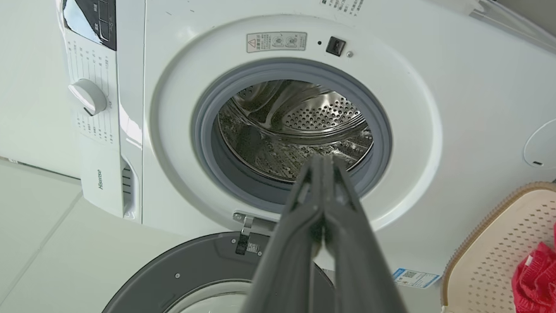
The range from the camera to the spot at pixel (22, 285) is 122.1 centimeters.
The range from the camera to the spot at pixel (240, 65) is 45.5 centimeters.
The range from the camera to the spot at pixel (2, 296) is 119.2 centimeters.
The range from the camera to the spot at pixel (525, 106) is 41.3 centimeters.
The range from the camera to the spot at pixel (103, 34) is 44.2 centimeters.
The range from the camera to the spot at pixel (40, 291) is 121.6 centimeters.
